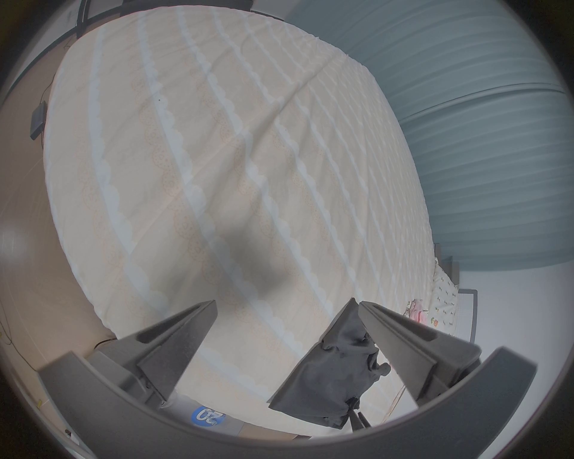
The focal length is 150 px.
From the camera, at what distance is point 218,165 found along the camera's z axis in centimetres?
14.7

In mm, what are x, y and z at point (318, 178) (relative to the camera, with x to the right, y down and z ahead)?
(50, -79, 232)

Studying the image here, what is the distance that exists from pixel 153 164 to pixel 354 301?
34.4 centimetres

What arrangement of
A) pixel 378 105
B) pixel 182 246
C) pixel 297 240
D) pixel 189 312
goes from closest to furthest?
pixel 189 312
pixel 182 246
pixel 297 240
pixel 378 105

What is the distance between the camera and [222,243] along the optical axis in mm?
144

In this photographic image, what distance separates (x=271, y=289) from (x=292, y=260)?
4.4cm

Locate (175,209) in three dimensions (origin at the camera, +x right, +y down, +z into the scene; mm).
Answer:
(-98, -17, 120)

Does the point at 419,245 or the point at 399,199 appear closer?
the point at 399,199

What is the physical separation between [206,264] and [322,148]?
247 mm

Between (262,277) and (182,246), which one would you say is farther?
(262,277)

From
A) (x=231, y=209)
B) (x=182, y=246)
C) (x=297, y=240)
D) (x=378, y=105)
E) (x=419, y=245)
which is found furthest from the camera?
(x=419, y=245)

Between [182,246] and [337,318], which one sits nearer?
[182,246]

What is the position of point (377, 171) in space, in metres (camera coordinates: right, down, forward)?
(0.254, -0.161, 0.376)

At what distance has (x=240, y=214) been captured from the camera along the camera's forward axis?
158 millimetres

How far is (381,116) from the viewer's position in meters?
0.53

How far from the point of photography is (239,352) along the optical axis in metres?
0.14

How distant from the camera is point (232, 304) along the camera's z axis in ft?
0.47

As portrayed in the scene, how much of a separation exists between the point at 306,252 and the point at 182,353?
6.85 inches

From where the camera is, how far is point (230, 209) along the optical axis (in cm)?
15.2

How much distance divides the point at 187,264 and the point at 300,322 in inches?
6.24

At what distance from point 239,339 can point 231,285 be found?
0.208 ft

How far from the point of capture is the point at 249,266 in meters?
0.16

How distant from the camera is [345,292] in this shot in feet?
0.82
